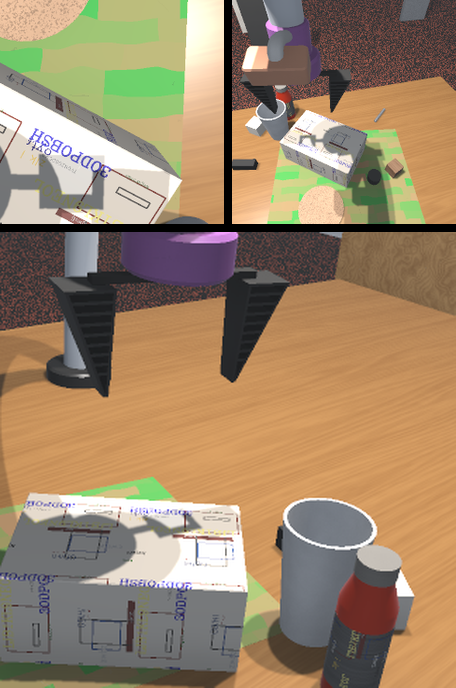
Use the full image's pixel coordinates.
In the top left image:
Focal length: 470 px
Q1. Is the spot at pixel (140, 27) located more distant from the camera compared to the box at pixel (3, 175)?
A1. yes

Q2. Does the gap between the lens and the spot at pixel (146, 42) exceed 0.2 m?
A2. yes

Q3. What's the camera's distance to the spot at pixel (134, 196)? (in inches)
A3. 10.9 in

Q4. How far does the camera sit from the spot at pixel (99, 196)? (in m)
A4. 0.274 m

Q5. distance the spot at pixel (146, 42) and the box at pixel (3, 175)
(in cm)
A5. 14.2 cm

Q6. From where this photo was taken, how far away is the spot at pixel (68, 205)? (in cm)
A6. 27.2 cm

